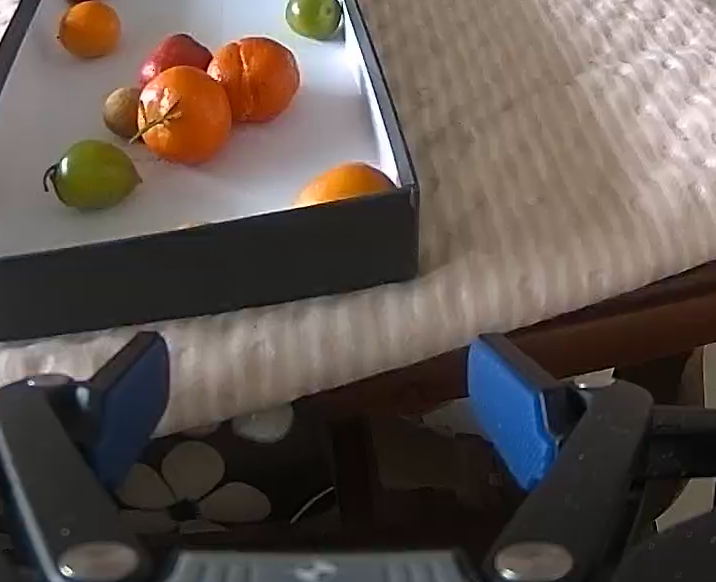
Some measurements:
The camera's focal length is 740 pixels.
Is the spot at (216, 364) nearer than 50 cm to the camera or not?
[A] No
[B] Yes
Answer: B
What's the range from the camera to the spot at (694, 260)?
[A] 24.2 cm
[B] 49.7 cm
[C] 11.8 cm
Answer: A
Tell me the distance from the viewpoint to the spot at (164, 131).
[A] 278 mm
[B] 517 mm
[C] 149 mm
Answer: A
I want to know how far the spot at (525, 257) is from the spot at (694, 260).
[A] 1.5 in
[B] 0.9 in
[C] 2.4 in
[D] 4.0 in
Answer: C
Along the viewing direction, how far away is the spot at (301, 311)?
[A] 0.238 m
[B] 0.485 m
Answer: A
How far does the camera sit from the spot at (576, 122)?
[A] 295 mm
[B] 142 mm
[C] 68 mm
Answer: A
